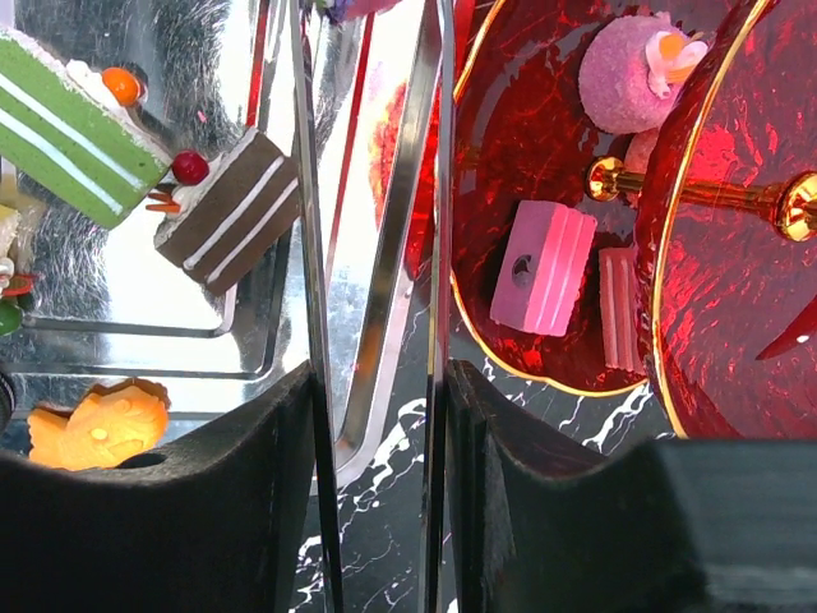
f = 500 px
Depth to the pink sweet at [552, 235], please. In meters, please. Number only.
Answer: 0.244
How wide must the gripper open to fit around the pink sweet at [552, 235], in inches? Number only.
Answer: 1.6
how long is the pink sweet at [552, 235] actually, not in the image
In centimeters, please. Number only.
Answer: 6.4
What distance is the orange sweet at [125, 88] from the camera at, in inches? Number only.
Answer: 7.1
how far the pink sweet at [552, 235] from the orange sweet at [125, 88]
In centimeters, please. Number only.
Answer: 18.9
